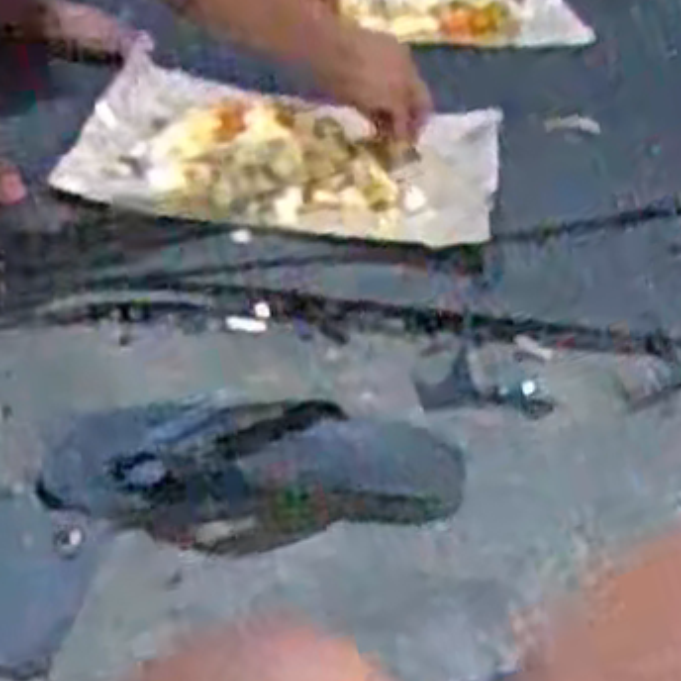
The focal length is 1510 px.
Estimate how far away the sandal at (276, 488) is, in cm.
96.9
